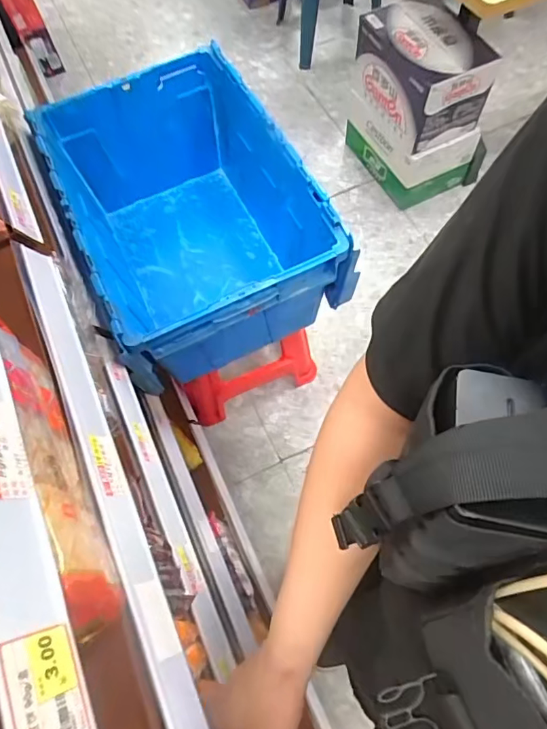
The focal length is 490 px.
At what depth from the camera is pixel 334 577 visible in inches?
16.05

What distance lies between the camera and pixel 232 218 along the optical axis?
1.207 m

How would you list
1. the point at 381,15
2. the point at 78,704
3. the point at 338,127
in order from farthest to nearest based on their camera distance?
the point at 338,127
the point at 381,15
the point at 78,704

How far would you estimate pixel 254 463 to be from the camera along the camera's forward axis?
4.713 ft

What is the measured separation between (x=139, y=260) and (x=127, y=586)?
902mm

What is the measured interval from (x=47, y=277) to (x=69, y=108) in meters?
0.635

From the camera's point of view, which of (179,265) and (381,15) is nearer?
(179,265)

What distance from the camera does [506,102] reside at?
2016mm

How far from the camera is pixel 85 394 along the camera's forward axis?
515 mm

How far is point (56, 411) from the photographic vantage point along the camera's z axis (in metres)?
0.447

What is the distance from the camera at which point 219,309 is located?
0.789 m

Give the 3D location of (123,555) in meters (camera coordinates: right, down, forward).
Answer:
(-0.131, 0.167, 0.430)

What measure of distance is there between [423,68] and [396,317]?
1.398 metres

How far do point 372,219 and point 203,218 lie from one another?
852 millimetres

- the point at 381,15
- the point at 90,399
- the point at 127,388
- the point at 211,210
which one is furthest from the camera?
the point at 381,15

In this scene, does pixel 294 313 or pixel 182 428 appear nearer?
pixel 294 313

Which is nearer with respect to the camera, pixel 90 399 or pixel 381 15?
pixel 90 399

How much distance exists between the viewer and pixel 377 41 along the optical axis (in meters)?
1.500

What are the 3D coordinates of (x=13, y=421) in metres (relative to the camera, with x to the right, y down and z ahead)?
(-0.159, 0.035, 0.300)

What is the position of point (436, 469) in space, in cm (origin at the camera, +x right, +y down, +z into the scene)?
(6.8, 4.4, 20.6)

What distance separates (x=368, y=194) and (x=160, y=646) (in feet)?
5.818

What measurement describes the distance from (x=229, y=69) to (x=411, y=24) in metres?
0.800

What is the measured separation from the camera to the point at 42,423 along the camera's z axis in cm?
40.5
